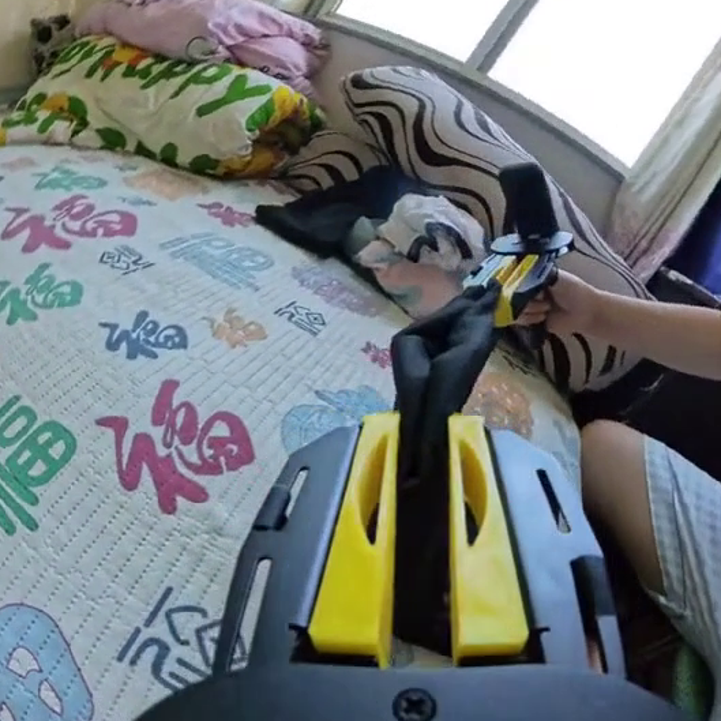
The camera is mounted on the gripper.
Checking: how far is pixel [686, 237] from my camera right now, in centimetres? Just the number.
75.2
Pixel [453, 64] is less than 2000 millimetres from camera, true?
yes
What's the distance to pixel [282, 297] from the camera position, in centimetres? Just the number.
51.2
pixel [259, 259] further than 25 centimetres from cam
yes
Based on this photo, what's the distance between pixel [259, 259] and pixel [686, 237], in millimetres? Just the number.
1033
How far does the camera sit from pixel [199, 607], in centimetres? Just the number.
19.4
